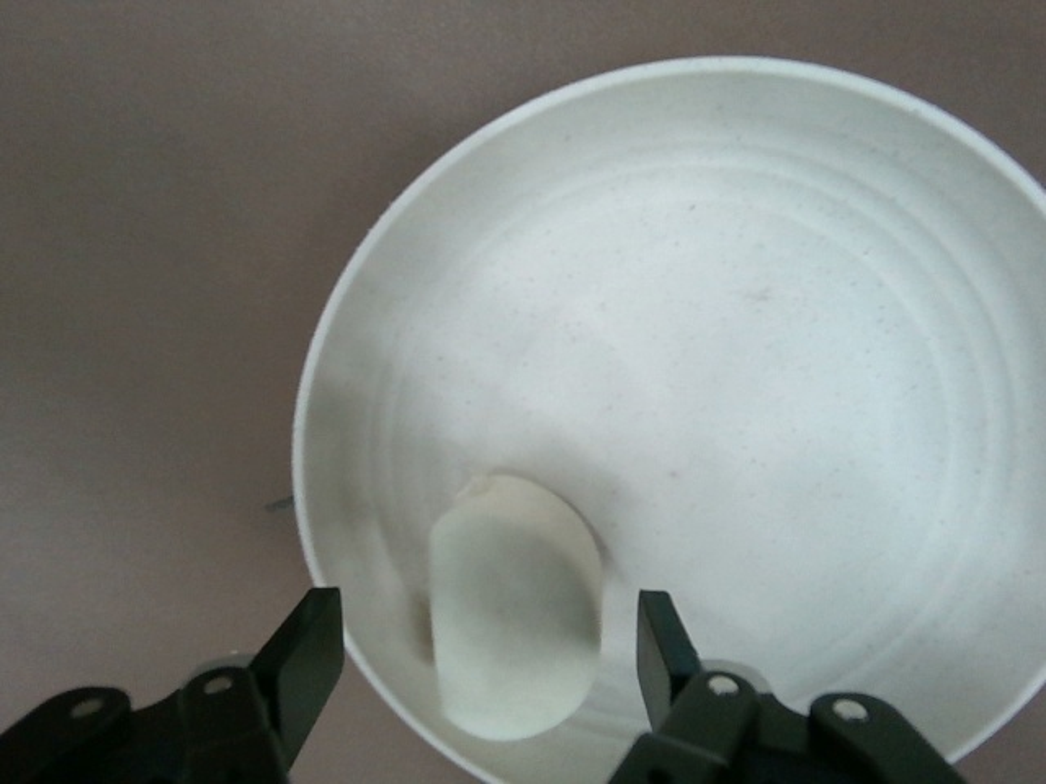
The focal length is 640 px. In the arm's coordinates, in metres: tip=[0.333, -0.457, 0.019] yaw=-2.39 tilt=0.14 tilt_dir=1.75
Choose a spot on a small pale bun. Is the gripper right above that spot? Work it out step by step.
Small pale bun: at (510, 629)
Spot straight below the gripper: (488, 638)
Offset right in the image ≈ 0.006 m
Offset up in the image ≈ 0.003 m
Image right, in the arm's axes = (cos(yaw), sin(yaw)) = (cos(-2.39), sin(-2.39)) = (-0.731, -0.683)
Image up, in the arm's axes = (-sin(yaw), cos(yaw)) = (0.683, -0.731)
Move = offset right * image right + offset up * image up = 0.006 * (-0.731, -0.683) + 0.003 * (0.683, -0.731) = (-0.002, -0.006) m
Goal = tip + move = (0.333, -0.457) + (-0.002, -0.006) = (0.331, -0.463) m
Distance to move = sqrt((-0.002)^2 + (-0.006)^2) = 0.006 m
Lined up (within 0.02 m)? 0.006 < 0.02, so yes
